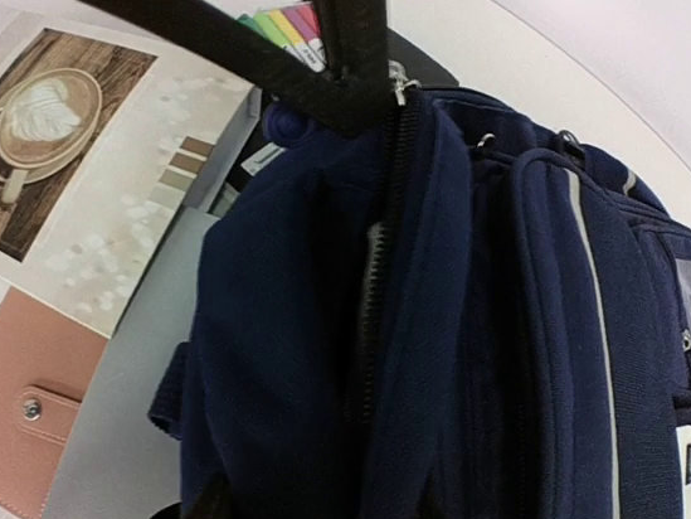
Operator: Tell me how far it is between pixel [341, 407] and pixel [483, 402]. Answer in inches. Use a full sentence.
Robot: distance from pixel [341, 407] to pixel [483, 402] is roughly 2.4 in
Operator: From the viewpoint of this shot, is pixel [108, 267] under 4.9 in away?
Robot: No.
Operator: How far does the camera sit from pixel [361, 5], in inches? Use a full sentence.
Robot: Seen from the camera, pixel [361, 5] lies at a depth of 3.2 in.
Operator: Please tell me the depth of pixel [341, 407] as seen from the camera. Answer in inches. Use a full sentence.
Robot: The photo places pixel [341, 407] at a depth of 3.3 in.
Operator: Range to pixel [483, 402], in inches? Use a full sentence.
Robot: Pixel [483, 402] is at a depth of 4.9 in.
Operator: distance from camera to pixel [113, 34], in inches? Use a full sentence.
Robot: The scene depth at pixel [113, 34] is 8.3 in.
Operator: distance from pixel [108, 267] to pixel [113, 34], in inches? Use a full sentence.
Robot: Between pixel [108, 267] and pixel [113, 34], the distance is 5.8 in.
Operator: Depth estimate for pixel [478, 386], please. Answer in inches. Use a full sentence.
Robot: The distance between the lens and pixel [478, 386] is 5.0 in.
